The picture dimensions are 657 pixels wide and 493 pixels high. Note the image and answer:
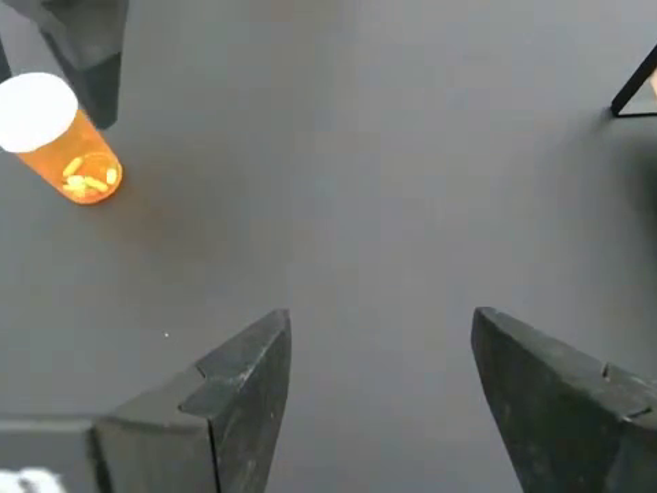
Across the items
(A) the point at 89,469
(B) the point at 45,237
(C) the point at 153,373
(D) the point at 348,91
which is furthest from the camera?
(D) the point at 348,91

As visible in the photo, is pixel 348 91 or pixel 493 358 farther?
pixel 348 91

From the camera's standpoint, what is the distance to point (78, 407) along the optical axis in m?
0.226

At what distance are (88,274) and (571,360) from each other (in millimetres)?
256

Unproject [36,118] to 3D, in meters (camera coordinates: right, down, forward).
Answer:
(-0.148, -0.065, 0.227)

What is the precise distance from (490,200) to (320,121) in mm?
122

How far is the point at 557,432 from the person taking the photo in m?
0.071

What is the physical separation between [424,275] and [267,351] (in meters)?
0.181

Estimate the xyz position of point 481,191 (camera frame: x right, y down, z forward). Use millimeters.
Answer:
(94, -34, 271)

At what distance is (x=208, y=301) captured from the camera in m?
0.247

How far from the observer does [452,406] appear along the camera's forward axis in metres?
0.219

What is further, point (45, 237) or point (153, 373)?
point (45, 237)

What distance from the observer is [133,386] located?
0.752 ft

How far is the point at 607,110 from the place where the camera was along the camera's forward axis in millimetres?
294

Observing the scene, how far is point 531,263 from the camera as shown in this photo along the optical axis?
250 mm

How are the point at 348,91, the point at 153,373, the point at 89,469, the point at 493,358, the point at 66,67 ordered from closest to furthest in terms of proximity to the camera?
the point at 89,469, the point at 493,358, the point at 66,67, the point at 153,373, the point at 348,91

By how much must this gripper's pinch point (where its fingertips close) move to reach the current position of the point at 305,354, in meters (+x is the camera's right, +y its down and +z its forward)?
(-0.025, 0.038, 0.125)

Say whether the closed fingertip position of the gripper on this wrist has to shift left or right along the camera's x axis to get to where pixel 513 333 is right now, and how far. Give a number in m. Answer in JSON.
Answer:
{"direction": "right", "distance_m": 0.024}

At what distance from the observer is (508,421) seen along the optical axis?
0.087 m

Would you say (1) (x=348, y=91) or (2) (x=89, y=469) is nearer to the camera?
(2) (x=89, y=469)

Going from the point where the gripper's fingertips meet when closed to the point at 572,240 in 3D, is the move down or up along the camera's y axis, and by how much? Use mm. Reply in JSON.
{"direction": "up", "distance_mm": 23}

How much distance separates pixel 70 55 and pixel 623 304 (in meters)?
0.295

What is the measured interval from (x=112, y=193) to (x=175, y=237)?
0.054 meters

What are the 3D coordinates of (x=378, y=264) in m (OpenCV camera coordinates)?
(0.029, 0.011, 0.253)

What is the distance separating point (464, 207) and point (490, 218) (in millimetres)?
17

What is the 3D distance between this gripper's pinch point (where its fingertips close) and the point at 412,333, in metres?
0.134

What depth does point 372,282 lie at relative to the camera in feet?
0.815
